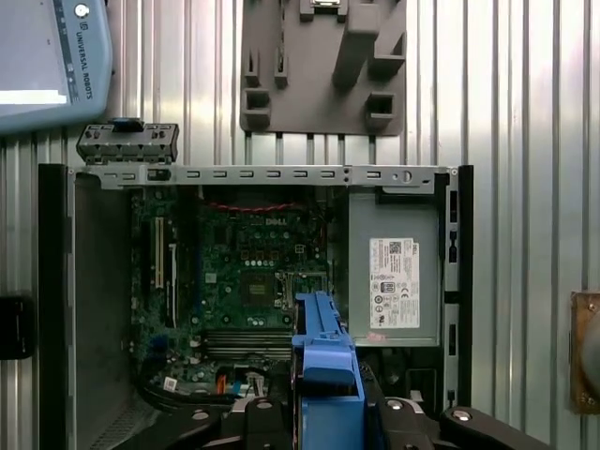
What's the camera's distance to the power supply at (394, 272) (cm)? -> About 31.9 cm from the camera.
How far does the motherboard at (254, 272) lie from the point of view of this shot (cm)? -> Roughly 45.9 cm.
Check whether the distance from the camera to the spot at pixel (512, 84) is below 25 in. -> Yes
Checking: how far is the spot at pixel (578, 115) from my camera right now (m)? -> I'd say 0.475 m.
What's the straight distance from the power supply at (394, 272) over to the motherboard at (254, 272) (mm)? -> Around 197 mm, point to point.
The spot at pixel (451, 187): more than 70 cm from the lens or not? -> No
